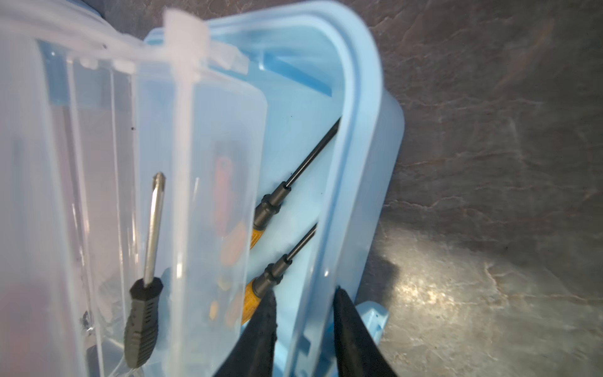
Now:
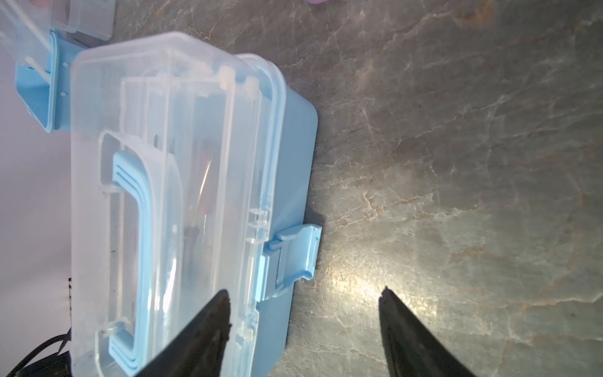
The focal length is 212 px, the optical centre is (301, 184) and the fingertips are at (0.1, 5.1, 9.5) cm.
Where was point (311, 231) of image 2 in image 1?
[373, 318]
